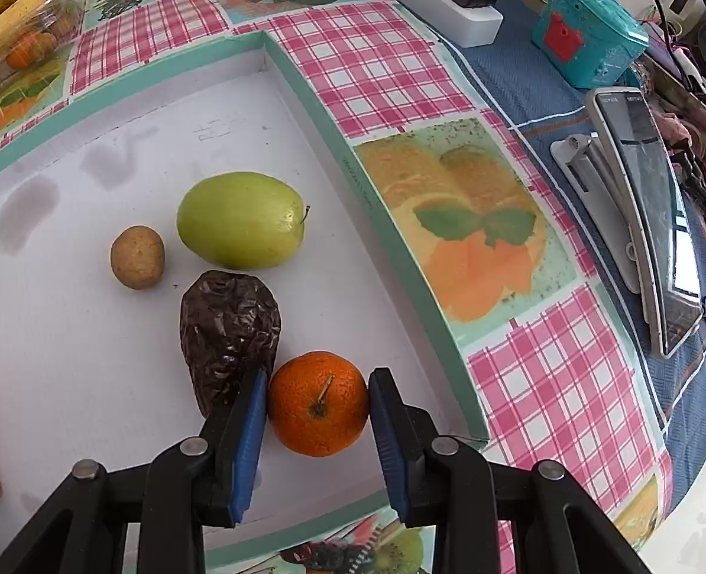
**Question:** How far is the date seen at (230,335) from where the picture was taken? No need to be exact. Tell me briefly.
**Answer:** I'd estimate 11 centimetres.

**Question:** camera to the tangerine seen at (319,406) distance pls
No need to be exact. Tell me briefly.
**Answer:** Somewhere near 11 centimetres.

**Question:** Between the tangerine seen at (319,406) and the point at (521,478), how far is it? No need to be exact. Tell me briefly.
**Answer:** My estimate is 6 centimetres.

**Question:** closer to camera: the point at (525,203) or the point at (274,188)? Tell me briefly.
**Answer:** The point at (274,188).

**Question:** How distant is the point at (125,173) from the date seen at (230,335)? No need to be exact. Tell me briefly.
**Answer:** It's about 12 centimetres.

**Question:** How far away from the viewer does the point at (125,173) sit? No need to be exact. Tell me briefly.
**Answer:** 16 centimetres from the camera.

